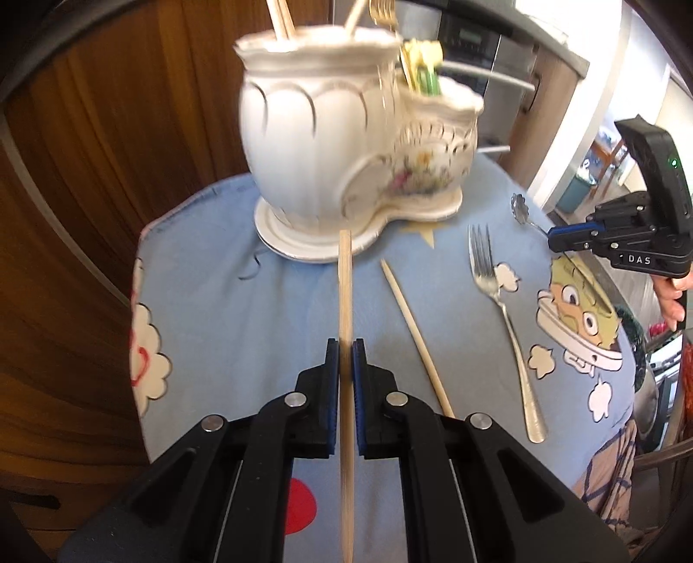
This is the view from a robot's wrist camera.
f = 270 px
farther one between the spot at pixel (407,191) and the spot at pixel (324,63) ... the spot at pixel (407,191)
direct distance the spot at pixel (407,191)–the spot at pixel (449,337) ... 106 mm
the spot at pixel (449,337) distance from lens ... 170 mm
d(the spot at pixel (308,302), the spot at pixel (519,131)) ... 871 mm
the spot at pixel (308,302) distance from viewpoint ... 177 mm
viewer distance to the spot at pixel (216,419) ... 66 mm
